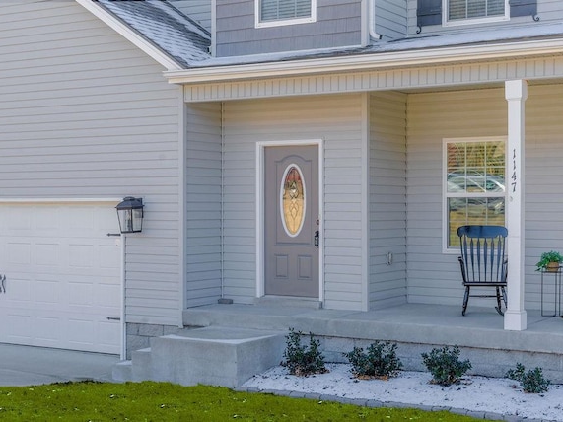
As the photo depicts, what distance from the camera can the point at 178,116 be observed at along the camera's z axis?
12.1m

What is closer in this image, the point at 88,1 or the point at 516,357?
the point at 516,357

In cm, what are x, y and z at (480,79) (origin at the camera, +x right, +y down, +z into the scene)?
(205, -135, 998)

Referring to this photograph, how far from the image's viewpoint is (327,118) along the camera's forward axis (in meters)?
11.7

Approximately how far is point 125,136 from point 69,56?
1.42 m

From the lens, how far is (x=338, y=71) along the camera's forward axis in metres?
10.8

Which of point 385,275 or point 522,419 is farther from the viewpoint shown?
point 385,275

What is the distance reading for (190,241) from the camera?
12.1 m

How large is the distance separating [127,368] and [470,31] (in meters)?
5.70

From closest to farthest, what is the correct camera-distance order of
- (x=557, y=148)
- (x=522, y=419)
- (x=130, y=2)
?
1. (x=522, y=419)
2. (x=557, y=148)
3. (x=130, y=2)

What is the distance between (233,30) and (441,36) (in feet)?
8.83

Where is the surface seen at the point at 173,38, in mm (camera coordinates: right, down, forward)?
(-1414, -2244, 12692)

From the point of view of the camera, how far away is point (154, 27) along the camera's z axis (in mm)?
12679

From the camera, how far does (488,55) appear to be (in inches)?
384

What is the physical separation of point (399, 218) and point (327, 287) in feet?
4.24

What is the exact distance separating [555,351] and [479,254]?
1.97 m

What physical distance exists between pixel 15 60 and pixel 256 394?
637cm

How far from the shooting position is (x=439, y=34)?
12.0 m

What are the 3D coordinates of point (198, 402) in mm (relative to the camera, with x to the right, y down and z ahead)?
(-794, 1839, 9328)

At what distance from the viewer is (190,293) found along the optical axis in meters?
12.1

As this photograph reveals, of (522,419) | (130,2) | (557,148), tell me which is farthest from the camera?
(130,2)

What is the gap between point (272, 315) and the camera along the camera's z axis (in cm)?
1126

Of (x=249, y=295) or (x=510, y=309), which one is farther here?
(x=249, y=295)
